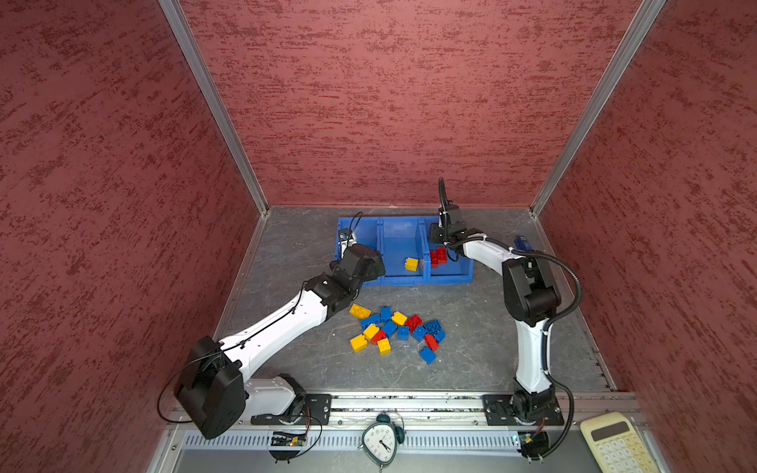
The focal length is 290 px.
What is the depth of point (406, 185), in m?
1.177
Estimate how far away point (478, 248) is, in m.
0.710
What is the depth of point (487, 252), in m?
0.680
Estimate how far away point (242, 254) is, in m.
1.126
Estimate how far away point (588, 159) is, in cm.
96.1
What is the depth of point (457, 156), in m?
1.062
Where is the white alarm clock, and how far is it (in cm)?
(383, 432), 69.3 cm
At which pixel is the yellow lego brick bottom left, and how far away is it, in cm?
(358, 343), 85.2 cm
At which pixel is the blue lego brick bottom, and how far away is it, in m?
(426, 353), 0.856 m
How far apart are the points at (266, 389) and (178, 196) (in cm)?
56.1
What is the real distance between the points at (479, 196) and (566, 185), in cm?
31.8
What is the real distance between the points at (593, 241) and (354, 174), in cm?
86.8
